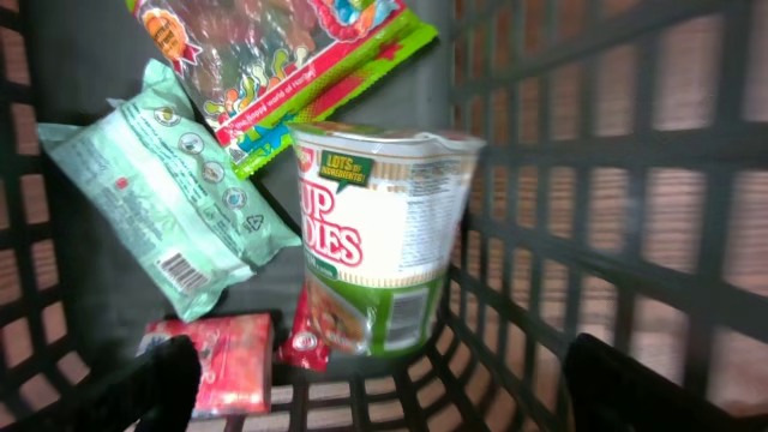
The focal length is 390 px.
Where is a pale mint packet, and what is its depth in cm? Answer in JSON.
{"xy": [201, 229], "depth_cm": 21.3}
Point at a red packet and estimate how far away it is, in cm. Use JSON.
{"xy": [233, 337], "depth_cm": 22.4}
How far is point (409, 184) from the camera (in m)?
0.156
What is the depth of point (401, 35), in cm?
22.3
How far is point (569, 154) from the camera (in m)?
0.140
